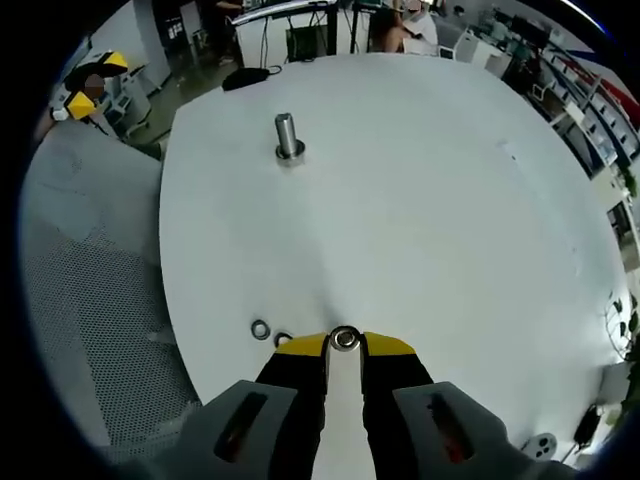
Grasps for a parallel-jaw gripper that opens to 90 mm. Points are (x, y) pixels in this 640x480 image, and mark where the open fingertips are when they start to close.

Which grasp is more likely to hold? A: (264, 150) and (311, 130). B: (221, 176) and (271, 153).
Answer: A

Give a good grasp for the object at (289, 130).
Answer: [[264, 147], [309, 129]]

